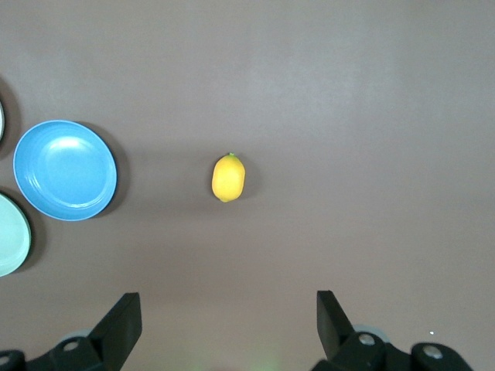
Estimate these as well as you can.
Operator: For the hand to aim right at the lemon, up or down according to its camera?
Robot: up
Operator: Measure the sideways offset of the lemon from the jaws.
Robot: 2.3 cm left
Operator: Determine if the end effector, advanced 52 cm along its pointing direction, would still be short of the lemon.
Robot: no
